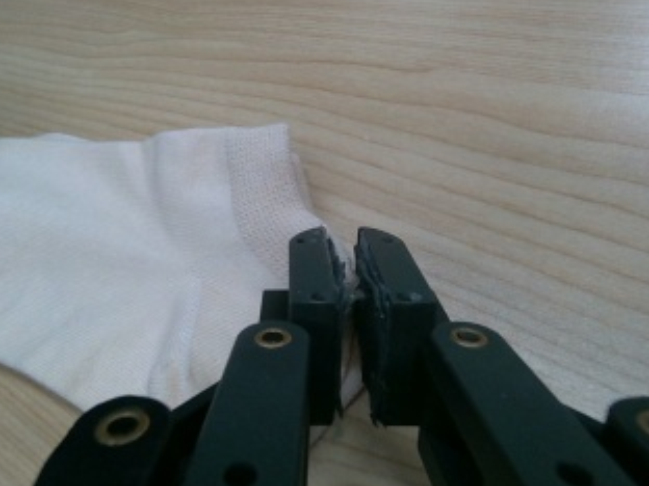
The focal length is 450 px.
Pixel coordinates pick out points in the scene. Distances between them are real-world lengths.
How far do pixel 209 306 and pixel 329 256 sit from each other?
3.3 cm

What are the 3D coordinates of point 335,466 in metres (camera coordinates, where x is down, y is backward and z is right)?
(0.049, -0.098, 0.002)

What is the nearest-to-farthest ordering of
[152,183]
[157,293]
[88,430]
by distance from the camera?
[88,430] → [157,293] → [152,183]

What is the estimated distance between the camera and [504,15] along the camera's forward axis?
0.16m

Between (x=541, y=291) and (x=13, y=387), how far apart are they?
0.15m

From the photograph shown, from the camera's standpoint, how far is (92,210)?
0.14m

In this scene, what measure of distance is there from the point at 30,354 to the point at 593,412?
0.447 ft

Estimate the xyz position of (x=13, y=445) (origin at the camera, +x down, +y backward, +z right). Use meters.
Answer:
(0.055, -0.119, -0.085)

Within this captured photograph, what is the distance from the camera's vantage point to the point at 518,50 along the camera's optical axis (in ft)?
0.48

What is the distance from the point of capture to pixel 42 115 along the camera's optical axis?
200 millimetres

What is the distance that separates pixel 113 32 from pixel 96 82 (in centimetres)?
3.8

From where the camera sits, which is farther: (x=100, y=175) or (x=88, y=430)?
(x=100, y=175)

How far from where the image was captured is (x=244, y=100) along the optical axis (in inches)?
6.64

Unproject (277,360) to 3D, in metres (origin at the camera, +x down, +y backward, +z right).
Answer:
(0.016, -0.063, -0.007)

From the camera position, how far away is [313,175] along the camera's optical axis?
14.2 centimetres

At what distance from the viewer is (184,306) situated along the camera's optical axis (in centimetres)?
10.5

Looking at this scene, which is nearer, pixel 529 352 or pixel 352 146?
pixel 529 352

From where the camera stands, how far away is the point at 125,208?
0.14 meters

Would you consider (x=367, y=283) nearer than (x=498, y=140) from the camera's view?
Yes

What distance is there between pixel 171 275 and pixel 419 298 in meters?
0.07

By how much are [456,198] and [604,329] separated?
0.154ft

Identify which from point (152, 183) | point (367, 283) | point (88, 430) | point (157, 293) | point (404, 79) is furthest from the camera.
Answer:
point (404, 79)

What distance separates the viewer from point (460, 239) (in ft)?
0.39
